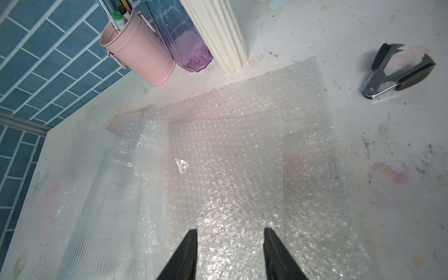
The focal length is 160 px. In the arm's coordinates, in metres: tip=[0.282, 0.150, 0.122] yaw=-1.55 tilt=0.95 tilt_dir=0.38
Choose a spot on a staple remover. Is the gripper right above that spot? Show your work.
Staple remover: pixel (397, 75)
Where the gripper would land: (267, 226)
Gap right in the picture ≈ 0.165 m
Gap up in the picture ≈ 0.154 m
Picture right, in the arm's axes = (cos(yaw), sin(yaw)) = (cos(-1.55), sin(-1.55)) = (0.021, -1.000)
Picture up, in the arm's axes = (-sin(yaw), cos(yaw)) = (1.000, 0.021)
Move = gap right × picture right + gap up × picture up = 0.165 × (0.021, -1.000) + 0.154 × (1.000, 0.021) = (0.157, -0.162) m
Goal = tip + move = (0.282, 0.150) + (0.157, -0.162) = (0.439, -0.012) m
Length of the move = √(0.157² + (-0.162)²) = 0.226 m
Lined up (within 0.02 m)? 0.226 ≥ 0.02, so no
